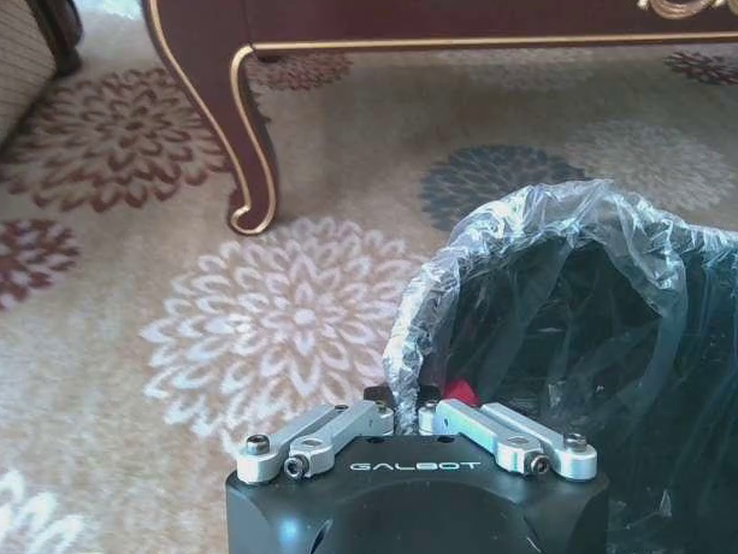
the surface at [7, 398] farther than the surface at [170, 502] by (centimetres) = 9
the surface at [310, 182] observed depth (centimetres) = 94
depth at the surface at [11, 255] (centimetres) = 79
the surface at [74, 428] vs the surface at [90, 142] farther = surface at [90, 142]
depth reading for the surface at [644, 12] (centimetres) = 63
